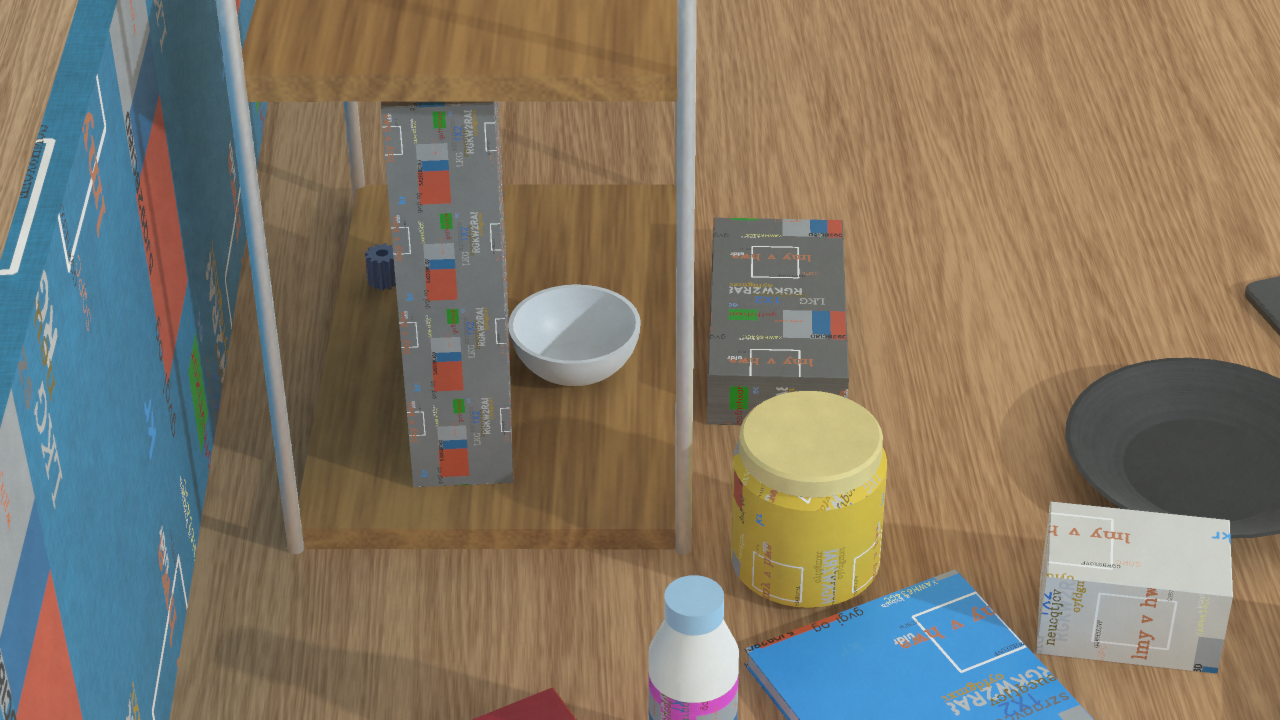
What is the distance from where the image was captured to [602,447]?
4.761 ft

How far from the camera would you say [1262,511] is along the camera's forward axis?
1.42m

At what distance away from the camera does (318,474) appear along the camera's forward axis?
143.3 cm

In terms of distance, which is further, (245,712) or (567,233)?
(567,233)

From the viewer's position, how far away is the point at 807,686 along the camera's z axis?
129.3 centimetres

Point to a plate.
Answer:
[1183,441]

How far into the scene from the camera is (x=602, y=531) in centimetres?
139.3

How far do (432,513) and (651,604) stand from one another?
0.14 m

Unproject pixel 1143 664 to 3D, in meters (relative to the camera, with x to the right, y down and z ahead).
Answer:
(0.282, 0.171, 1.321)

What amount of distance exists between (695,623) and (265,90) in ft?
1.15

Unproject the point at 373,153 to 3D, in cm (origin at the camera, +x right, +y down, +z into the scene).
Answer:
(-19.8, -15.3, 174.8)

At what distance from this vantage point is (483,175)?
1.29m

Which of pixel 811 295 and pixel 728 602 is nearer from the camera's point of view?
pixel 728 602

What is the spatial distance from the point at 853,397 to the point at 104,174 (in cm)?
54.8

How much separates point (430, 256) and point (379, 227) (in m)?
0.33

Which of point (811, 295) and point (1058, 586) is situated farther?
point (811, 295)

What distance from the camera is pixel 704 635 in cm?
118.1

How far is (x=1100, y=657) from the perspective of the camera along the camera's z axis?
4.340 ft
